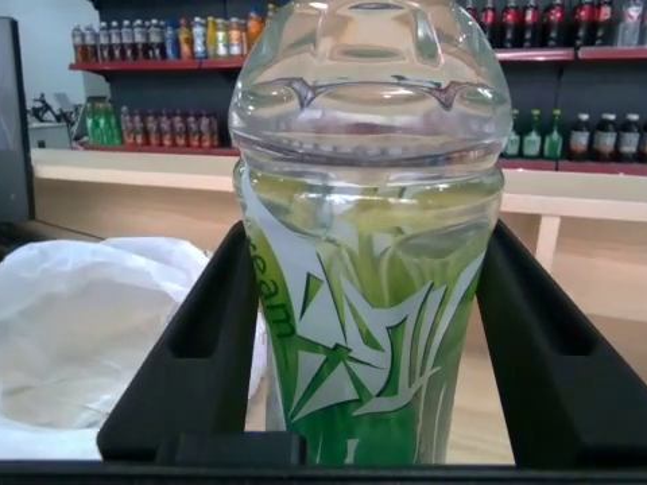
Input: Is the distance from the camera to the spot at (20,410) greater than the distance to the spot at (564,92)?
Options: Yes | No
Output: No
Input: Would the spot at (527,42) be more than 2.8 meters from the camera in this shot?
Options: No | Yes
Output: No
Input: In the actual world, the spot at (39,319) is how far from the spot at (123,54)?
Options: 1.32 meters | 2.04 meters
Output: 2.04 meters
